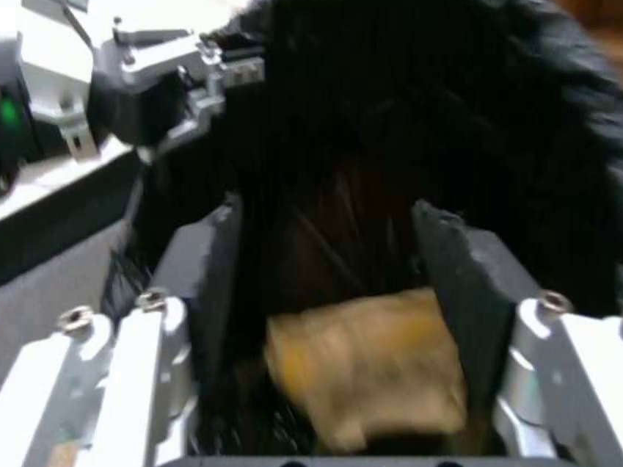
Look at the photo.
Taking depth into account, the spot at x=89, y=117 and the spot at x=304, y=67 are 13.7 centimetres apart.
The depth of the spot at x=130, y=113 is 19.4 centimetres.
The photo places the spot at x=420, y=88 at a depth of 24.0 centimetres.
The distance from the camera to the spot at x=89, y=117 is 19.8 centimetres.
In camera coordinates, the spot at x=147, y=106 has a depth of 19.7 centimetres.
